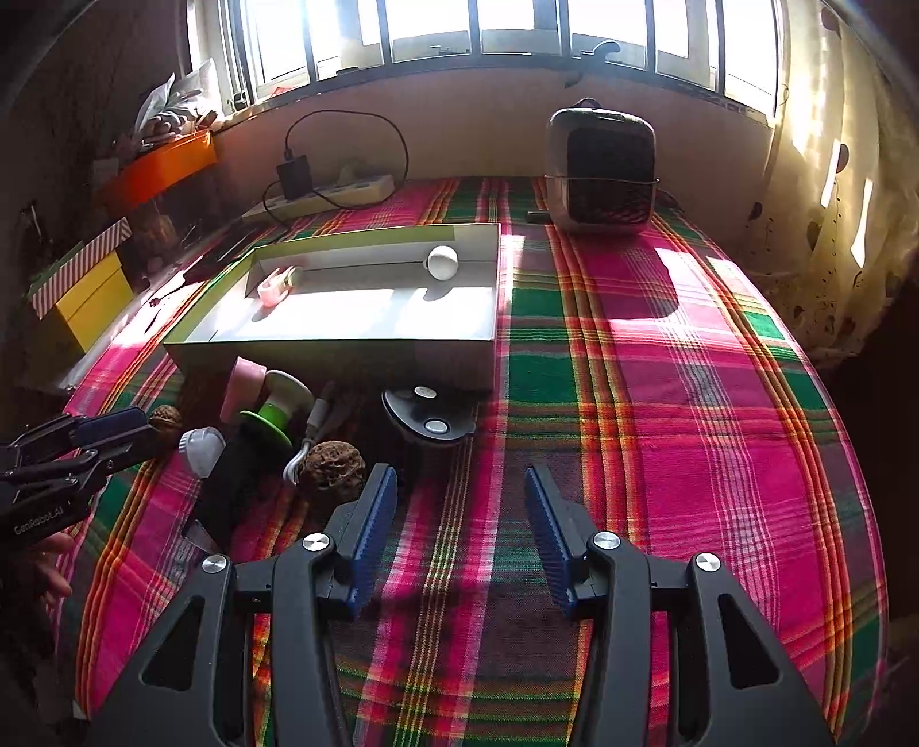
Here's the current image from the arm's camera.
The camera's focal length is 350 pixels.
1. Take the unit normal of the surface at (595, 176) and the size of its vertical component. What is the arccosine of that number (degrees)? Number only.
83
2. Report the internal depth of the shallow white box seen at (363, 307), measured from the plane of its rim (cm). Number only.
3
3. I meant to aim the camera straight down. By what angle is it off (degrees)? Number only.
45
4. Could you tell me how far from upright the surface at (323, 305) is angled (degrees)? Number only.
88
